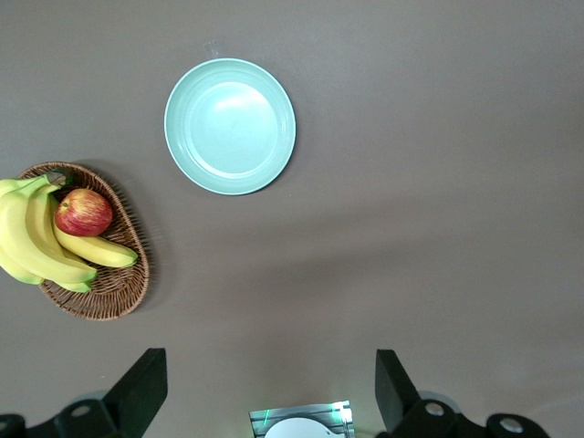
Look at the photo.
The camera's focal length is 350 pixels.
With only a small cloth at hand, which would be harder to cover completely, the pale mint-green plate @ (x=230, y=123) or the red apple? the pale mint-green plate
If each were laid down on its own shelf, which would need the shorter shelf, the red apple or the pale mint-green plate @ (x=230, y=123)? the red apple
Seen through the front of a slide of this image, which side holds the red apple, left or right? left
Mirror this picture across its horizontal midline: is the red apple now left or right of centre? left
